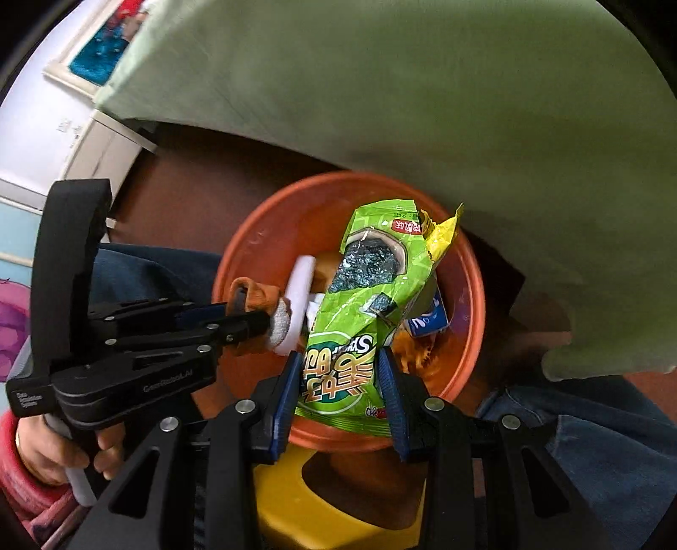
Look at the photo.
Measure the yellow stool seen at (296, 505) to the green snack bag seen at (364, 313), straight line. 27.5 cm
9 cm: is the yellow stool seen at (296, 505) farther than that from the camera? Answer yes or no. Yes
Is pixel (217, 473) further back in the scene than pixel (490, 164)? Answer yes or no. No
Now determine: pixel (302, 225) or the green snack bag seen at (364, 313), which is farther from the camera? Pixel (302, 225)
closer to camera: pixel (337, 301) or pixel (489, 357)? Pixel (337, 301)
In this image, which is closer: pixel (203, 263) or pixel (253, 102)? Pixel (253, 102)
